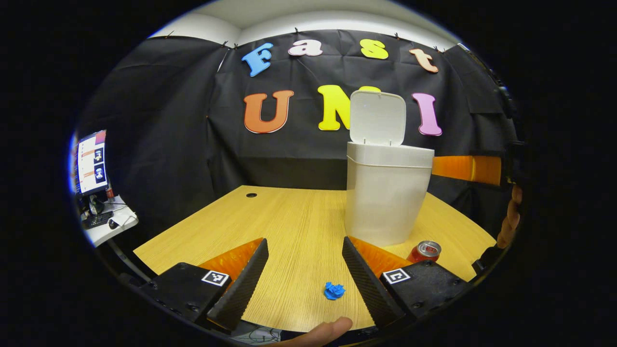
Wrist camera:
viewer distance to pixel (237, 156) - 759 millimetres
further back: pixel (376, 192) or pixel (410, 80) - pixel (410, 80)
distance from camera to pixel (275, 104) - 715 millimetres
pixel (410, 80)–pixel (376, 192) distance - 860 millimetres
pixel (298, 183) camera range - 769 millimetres
pixel (252, 260) depth from viewpoint - 95 millimetres
